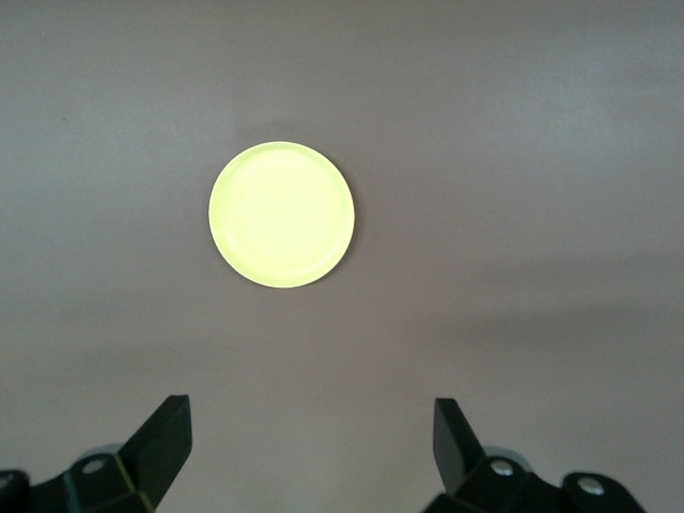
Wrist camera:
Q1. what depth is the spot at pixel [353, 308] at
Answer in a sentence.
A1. Seen from the camera, the spot at pixel [353, 308] lies at a depth of 55.6 cm.

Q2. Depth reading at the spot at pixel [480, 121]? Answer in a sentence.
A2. The estimated depth of the spot at pixel [480, 121] from the camera is 50.9 cm.

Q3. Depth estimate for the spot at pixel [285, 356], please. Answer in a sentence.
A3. In camera coordinates, the spot at pixel [285, 356] has a depth of 57.2 cm.

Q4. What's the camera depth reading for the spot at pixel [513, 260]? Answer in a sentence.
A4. From the viewpoint of this photo, the spot at pixel [513, 260] is 53.8 cm away.

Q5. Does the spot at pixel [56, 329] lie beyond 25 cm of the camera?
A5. yes

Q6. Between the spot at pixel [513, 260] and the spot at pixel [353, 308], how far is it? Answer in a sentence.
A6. A straight line from the spot at pixel [353, 308] to the spot at pixel [513, 260] would be 21.9 cm long.

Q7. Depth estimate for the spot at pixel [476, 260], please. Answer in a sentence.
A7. The spot at pixel [476, 260] appears at a camera distance of 54.0 cm.

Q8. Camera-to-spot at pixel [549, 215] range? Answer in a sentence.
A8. The distance between the lens and the spot at pixel [549, 215] is 52.7 cm.

